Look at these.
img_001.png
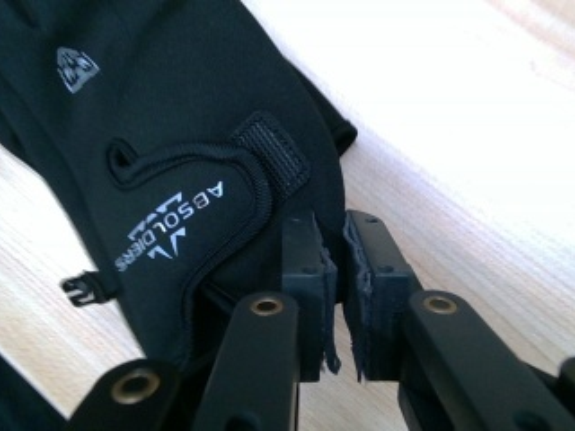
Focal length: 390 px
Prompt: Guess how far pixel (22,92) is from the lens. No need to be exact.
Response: 15 cm

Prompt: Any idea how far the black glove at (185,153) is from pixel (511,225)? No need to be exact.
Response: 12 cm

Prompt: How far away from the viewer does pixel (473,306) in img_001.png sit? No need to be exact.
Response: 14 cm

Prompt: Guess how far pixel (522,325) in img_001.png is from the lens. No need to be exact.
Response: 14 cm

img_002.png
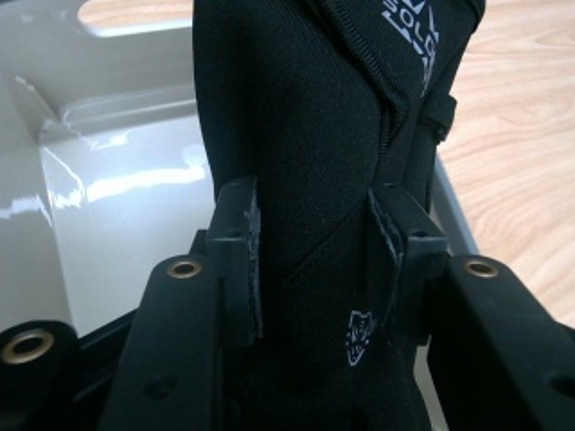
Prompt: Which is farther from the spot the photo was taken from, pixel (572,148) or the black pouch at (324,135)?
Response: pixel (572,148)

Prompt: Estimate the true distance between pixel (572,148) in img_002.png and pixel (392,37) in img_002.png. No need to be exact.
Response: 31 cm

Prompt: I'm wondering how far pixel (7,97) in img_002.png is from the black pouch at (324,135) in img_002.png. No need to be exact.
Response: 19 cm

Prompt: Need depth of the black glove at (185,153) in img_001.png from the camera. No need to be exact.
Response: 11 cm

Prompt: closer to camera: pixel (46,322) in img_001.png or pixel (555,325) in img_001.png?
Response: pixel (555,325) in img_001.png

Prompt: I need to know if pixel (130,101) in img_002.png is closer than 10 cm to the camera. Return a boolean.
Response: false

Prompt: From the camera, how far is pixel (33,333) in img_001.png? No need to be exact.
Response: 16 cm

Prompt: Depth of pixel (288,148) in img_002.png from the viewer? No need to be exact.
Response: 9 cm

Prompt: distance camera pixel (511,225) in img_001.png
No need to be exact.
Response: 14 cm

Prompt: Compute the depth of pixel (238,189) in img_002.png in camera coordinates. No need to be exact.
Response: 10 cm

